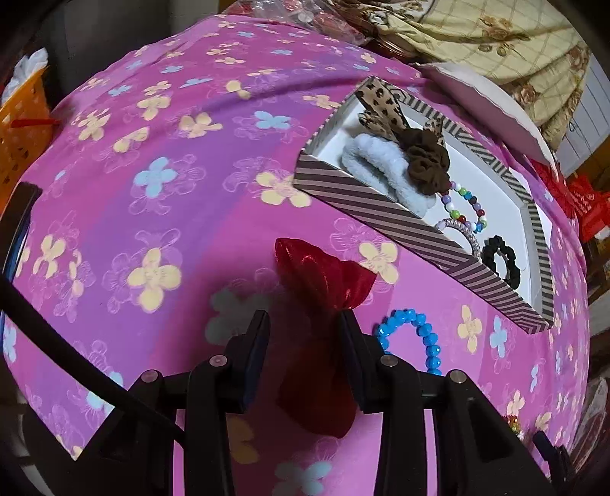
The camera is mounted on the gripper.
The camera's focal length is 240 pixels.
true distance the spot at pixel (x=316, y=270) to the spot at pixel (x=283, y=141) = 0.136 meters
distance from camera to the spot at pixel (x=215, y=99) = 0.192 meters
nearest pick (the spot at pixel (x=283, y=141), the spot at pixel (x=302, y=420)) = The spot at pixel (x=302, y=420)
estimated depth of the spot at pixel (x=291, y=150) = 0.194 meters
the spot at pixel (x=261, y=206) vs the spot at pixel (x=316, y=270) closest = The spot at pixel (x=316, y=270)
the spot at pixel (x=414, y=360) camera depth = 0.143 meters
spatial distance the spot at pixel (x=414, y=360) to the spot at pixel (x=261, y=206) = 0.157 meters
